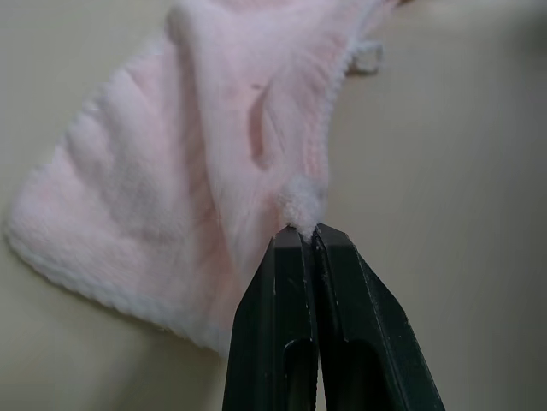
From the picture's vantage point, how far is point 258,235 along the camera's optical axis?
0.117 metres

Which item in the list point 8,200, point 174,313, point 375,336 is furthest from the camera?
point 8,200

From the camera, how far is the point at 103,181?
5.81 inches

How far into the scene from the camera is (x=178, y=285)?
121mm

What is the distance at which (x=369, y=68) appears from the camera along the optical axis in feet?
0.757

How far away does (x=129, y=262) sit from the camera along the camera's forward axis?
0.420 feet

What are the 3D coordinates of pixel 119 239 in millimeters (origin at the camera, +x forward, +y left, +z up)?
(133, 61, -12)

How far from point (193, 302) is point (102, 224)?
5.4cm

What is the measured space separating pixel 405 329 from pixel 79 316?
4.55 inches

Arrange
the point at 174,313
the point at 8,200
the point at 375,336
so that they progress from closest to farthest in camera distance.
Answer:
1. the point at 375,336
2. the point at 174,313
3. the point at 8,200

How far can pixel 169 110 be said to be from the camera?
0.178m

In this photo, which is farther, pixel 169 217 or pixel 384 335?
pixel 169 217

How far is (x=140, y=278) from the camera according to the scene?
0.408 ft

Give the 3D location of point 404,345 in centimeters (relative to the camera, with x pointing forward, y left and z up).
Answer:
(6.0, -2.3, -2.4)

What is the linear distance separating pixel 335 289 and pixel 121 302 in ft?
0.290

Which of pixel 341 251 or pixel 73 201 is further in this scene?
pixel 73 201

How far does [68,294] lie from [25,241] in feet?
0.102

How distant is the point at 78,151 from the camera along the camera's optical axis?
0.158 metres

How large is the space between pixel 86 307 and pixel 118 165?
2.44 inches

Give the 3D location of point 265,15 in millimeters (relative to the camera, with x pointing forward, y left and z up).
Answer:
(248, 6, 143)

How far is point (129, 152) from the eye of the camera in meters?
0.153

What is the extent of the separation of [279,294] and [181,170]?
0.098 m

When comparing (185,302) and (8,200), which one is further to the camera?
(8,200)
